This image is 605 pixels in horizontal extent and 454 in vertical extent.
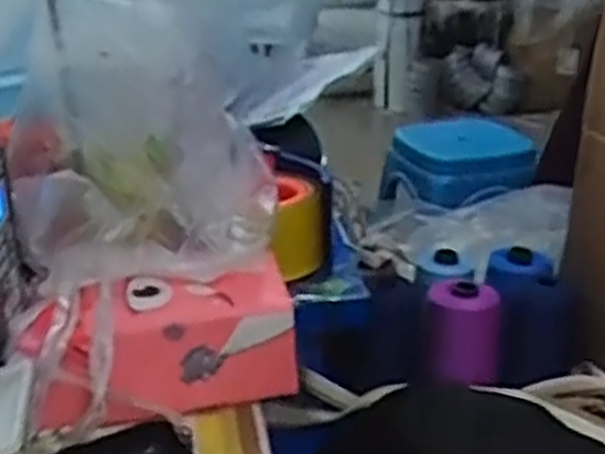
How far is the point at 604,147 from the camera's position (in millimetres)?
785

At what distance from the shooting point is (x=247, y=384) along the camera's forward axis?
1.724 feet

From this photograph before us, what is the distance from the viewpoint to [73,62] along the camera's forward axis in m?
0.541

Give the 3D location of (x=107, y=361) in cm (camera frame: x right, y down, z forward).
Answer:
(-10.5, 7.3, 46.8)

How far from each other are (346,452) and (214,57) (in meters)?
0.330

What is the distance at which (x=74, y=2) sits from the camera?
531 millimetres

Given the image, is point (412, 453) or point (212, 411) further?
point (412, 453)

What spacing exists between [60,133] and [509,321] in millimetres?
459

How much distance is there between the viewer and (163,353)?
1.670 feet

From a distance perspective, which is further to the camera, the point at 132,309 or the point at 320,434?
the point at 320,434

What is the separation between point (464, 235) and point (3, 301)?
765 mm

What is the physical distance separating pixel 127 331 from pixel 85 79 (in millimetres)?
163

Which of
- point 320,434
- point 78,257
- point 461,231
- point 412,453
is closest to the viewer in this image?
point 78,257

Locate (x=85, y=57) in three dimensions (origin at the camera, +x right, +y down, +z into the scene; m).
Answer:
(-0.134, -0.105, 0.535)

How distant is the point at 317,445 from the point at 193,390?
0.227 metres

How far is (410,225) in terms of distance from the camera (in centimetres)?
118.2

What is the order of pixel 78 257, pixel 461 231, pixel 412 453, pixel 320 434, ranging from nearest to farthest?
pixel 78 257 → pixel 412 453 → pixel 320 434 → pixel 461 231

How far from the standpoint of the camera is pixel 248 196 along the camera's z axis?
1.929 feet

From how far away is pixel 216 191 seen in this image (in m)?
0.554

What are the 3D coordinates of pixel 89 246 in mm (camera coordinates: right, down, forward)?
(-124, 11, 504)

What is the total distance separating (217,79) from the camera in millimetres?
588

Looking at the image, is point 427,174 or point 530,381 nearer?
point 530,381

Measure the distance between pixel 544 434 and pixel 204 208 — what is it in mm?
335
